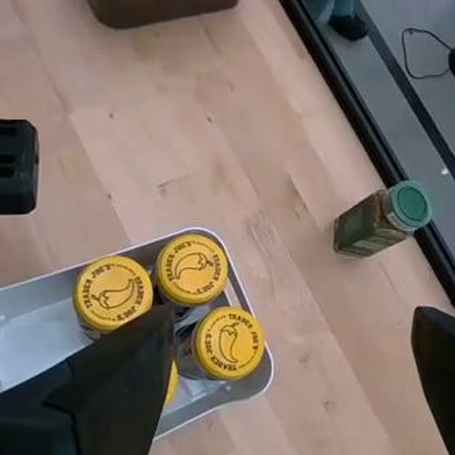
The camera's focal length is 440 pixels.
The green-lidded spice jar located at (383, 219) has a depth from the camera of 40.3 centimetres.
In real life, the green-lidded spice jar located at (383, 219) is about 10.8 centimetres long.
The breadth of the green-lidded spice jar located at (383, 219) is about 5.2 centimetres.
